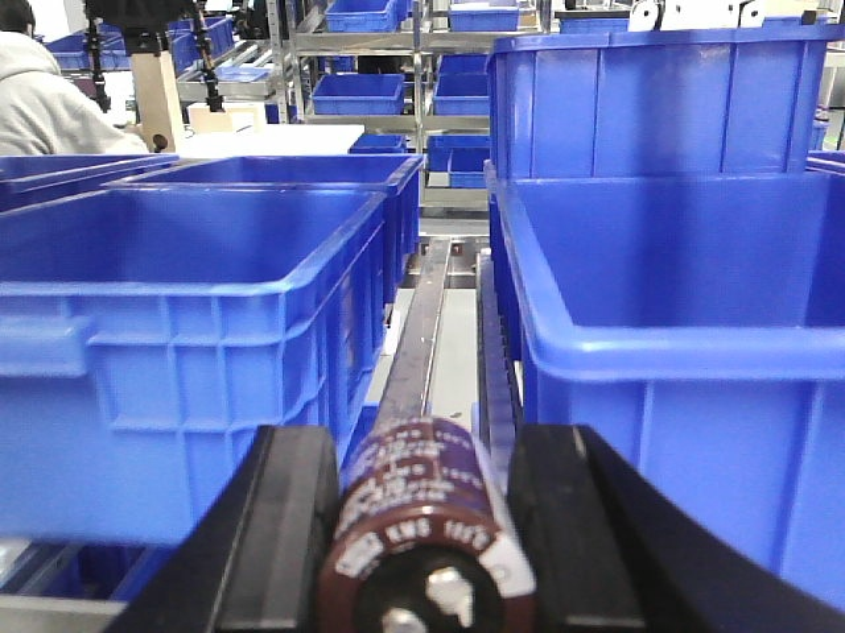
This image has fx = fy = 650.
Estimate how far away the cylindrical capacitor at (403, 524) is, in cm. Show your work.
Actual span ≈ 2.5 cm
Opposite edges: (337, 524), (511, 524)
Span in pixels = 511 - 337 = 174 px
Depth = focal length * actual span / span in pixels = 650 * 2.5 / 174 = 9.3 cm
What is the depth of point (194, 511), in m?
0.37
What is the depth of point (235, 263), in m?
0.73
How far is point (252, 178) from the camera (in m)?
1.15
